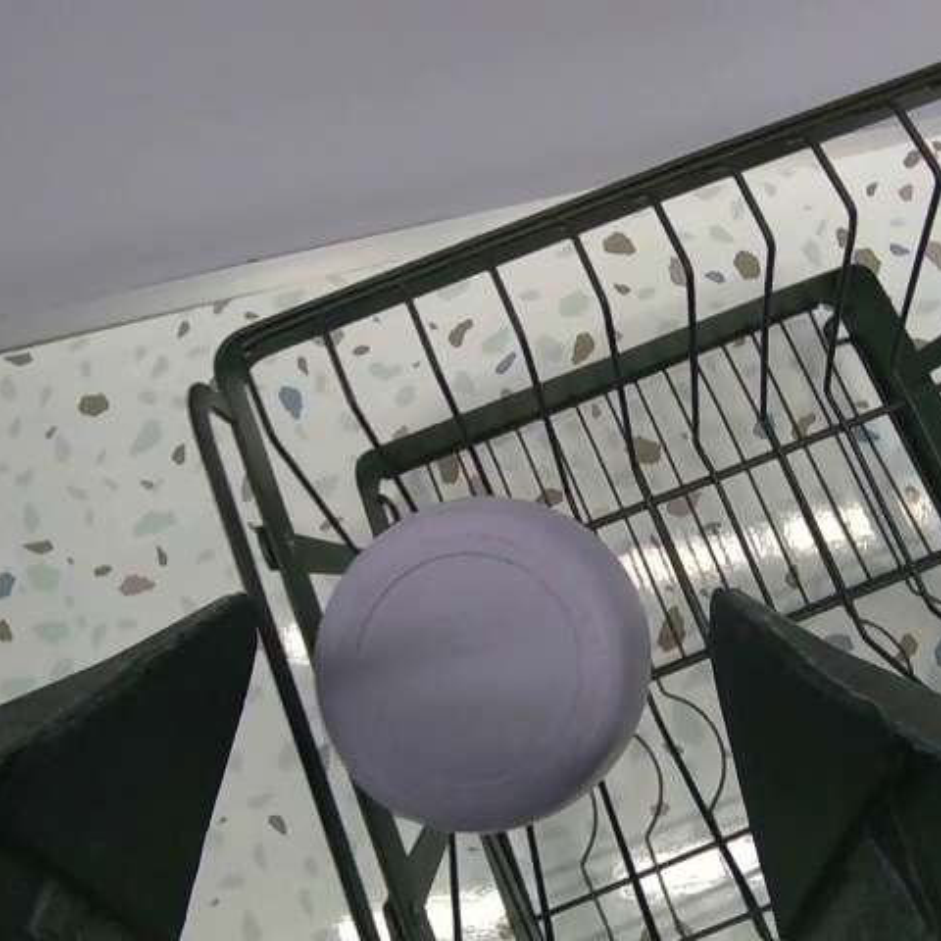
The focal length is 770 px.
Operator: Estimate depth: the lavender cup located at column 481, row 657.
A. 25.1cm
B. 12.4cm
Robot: B
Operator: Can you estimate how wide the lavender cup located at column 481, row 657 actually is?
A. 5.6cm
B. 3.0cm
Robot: A
